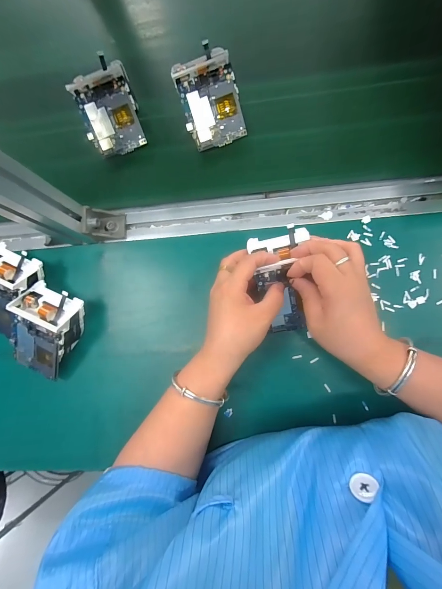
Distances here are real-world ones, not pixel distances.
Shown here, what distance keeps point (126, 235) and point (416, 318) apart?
1.261ft

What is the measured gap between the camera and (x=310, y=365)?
13.90 inches

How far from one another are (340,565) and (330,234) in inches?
12.29

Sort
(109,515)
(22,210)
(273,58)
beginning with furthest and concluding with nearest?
(273,58)
(22,210)
(109,515)

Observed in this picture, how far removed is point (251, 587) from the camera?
16.7 centimetres

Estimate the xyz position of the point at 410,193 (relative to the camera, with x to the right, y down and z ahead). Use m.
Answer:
(0.244, -0.130, 0.366)

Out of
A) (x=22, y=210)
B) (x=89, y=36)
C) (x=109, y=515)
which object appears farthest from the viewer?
(x=89, y=36)

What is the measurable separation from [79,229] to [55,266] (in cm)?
7.4

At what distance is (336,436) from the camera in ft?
0.836

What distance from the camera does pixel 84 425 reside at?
1.252 feet

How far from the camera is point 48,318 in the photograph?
0.347 meters

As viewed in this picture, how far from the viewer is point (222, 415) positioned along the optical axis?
356 millimetres

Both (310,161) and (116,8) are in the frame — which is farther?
(116,8)

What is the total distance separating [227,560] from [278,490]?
5.7 centimetres

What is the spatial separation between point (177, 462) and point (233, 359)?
113 millimetres

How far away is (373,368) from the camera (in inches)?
10.37

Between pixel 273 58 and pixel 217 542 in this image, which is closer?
pixel 217 542

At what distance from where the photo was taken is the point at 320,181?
0.389 meters

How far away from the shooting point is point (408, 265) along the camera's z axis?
1.132 ft

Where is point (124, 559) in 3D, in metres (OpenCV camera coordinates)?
(-0.069, 0.190, 0.203)

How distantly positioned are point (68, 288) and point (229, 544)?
34.3cm

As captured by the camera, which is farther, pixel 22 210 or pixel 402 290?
pixel 402 290

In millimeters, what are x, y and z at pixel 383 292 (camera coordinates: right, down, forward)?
(199, -2, 348)
